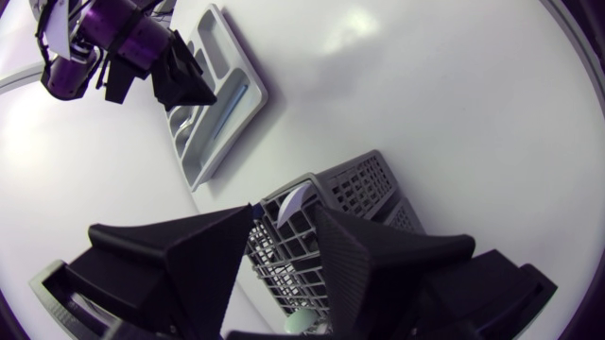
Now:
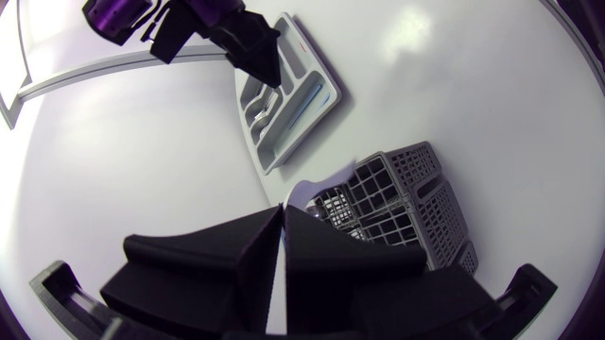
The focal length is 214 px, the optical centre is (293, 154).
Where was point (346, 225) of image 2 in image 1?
[275, 265]
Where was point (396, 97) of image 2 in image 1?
[335, 96]
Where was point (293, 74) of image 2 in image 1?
[215, 73]
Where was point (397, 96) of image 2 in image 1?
[336, 94]
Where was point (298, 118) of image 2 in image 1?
[222, 125]
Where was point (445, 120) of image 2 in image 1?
[401, 122]
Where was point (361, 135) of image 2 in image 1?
[292, 144]
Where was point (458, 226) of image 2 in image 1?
hidden
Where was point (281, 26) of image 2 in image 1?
[207, 20]
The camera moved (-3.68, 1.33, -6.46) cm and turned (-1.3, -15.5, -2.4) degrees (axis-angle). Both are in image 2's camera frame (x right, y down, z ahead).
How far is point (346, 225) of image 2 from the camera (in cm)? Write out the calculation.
Match in image 1: (275, 265)
Lens distortion: too large to triangulate
Depth by eye: about 25.4 cm
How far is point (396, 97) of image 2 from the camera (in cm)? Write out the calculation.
Match in image 1: (335, 96)
Lens distortion: too large to triangulate
Depth by eye: about 28.5 cm
